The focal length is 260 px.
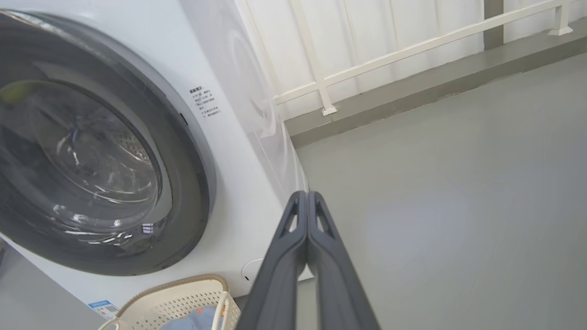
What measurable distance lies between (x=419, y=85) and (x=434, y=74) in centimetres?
11.4

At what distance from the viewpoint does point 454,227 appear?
57.7 centimetres

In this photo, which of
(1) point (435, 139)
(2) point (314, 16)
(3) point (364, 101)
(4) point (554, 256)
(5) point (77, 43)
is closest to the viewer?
(5) point (77, 43)

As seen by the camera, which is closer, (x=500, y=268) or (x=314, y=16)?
(x=500, y=268)

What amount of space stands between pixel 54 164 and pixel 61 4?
32.6 cm

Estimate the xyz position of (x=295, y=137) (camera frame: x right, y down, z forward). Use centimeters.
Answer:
(0.7, -12.2, 115.1)

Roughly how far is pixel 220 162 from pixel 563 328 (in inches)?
22.76

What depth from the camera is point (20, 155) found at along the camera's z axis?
444 mm

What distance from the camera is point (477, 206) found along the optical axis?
0.597 meters

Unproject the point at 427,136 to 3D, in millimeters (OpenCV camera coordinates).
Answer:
(479, -102, 912)

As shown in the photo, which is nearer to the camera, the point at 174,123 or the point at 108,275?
the point at 174,123

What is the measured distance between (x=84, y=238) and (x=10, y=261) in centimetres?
146.6

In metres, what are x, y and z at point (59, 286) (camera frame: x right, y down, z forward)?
(-0.891, 0.465, 0.974)

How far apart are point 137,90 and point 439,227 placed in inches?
25.26

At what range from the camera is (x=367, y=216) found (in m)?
0.705

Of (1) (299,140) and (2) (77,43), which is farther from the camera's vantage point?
(1) (299,140)

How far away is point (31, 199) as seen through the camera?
1.532 feet

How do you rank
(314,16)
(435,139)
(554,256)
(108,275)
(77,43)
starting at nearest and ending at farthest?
(77,43)
(554,256)
(108,275)
(435,139)
(314,16)

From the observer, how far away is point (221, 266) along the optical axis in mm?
554

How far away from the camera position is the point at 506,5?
1.006m

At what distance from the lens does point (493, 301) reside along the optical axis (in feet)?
1.408

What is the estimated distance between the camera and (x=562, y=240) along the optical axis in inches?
18.05

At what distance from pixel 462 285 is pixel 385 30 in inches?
39.45
